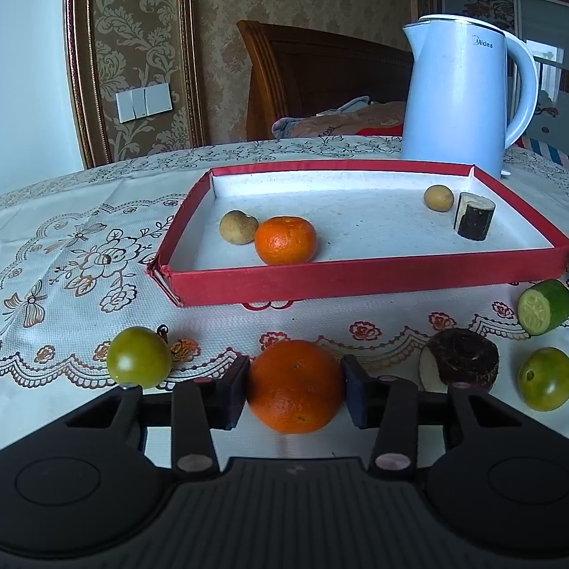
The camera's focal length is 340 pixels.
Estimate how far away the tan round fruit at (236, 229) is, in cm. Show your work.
Real span: about 2.7 cm
Edges: (230, 243), (245, 213)
Span in the image = sqrt((245 - 230)^2 + (243 - 213)^2) = 34 px
Distance = focal length * real span / span in the image = 340 * 2.7 / 34 = 27.0 cm
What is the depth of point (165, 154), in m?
0.576
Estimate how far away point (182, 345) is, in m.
0.193
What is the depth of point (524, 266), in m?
0.217
